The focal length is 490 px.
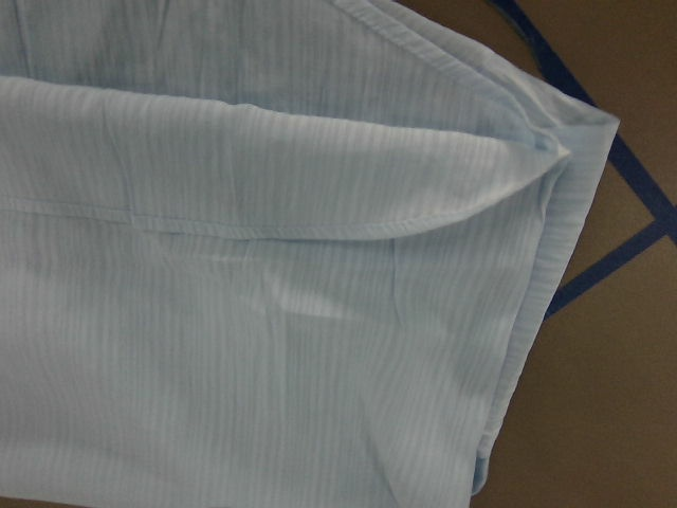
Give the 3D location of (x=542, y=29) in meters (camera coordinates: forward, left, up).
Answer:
(0.217, -0.090, 0.099)

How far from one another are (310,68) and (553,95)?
113 mm

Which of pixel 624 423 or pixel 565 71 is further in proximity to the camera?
pixel 624 423

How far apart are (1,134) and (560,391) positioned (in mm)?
324

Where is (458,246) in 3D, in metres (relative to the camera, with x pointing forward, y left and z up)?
(0.245, -0.059, 0.003)

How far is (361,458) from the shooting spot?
281 mm

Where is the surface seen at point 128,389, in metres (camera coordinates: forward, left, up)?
(0.278, 0.120, -0.078)

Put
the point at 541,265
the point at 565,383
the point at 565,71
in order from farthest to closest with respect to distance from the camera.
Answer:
the point at 565,383
the point at 541,265
the point at 565,71

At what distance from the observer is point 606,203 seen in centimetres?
24.0

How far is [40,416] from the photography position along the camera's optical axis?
0.289 m

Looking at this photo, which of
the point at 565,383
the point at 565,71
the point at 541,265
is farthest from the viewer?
the point at 565,383

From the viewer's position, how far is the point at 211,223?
0.249m

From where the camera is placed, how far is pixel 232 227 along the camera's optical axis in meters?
0.249

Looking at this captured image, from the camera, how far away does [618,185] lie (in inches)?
9.32

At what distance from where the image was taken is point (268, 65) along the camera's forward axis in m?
0.226

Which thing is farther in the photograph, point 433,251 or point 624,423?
point 624,423

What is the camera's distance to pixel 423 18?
0.217 meters

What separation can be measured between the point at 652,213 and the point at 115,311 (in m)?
0.283

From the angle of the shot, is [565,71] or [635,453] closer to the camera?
[565,71]

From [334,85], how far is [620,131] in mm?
135

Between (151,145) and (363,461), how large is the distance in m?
0.206

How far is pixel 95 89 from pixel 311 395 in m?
0.192

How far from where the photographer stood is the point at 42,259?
10.35 inches
